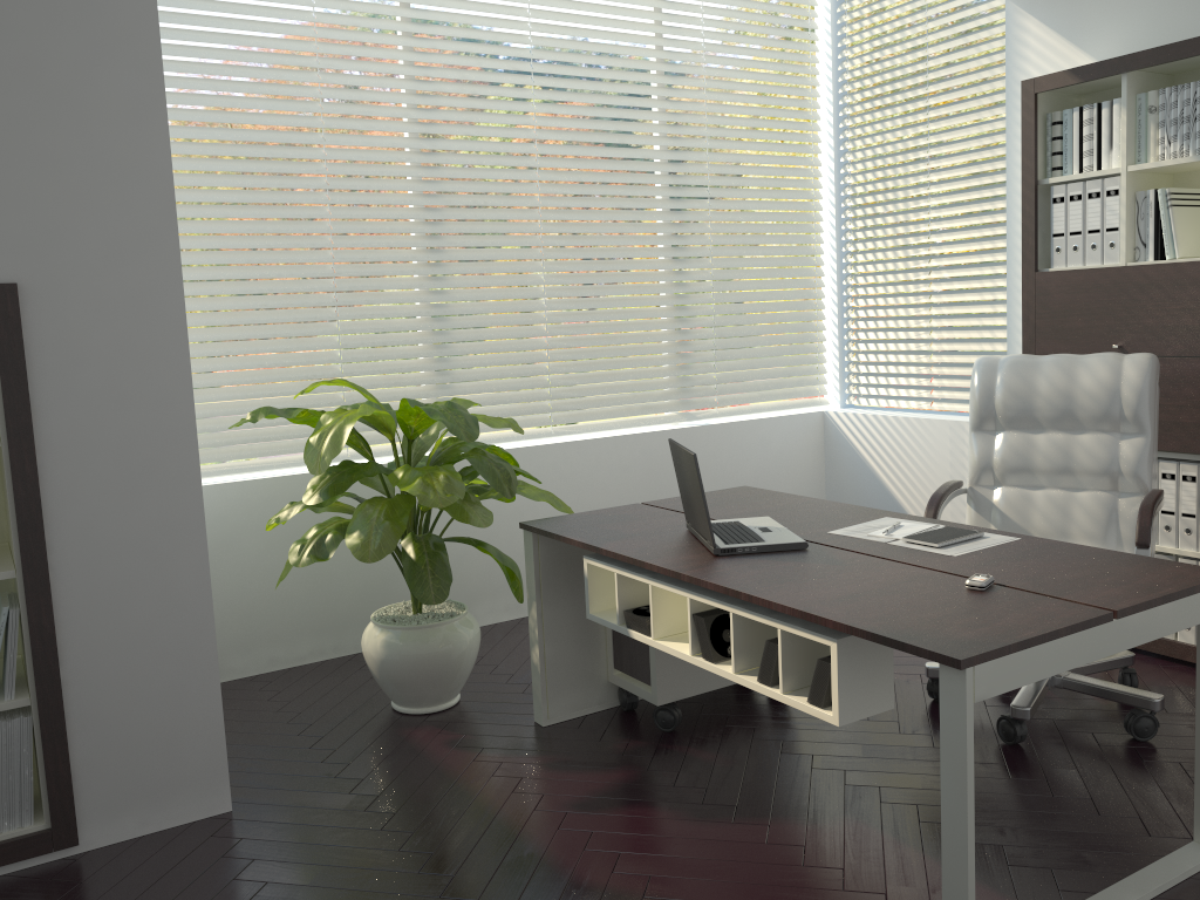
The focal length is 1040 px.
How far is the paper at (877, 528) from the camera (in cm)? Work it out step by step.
Edges: (829, 532), (937, 522)
Real span ≈ 32.2 cm
Span in the image = √((937 − 829)² + (532 − 522)²) = 108 px
Distance from the camera = focal length × real span ÷ span in the image = 1040 × 32.2 ÷ 108 = 310.1 cm
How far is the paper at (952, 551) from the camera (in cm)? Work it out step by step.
Edges: (899, 546), (1019, 538)
Real span ≈ 33.5 cm
Span in the image = √((1019 − 899)² + (546 − 538)²) = 120 px
Distance from the camera = focal length × real span ÷ span in the image = 1040 × 33.5 ÷ 120 = 290.3 cm
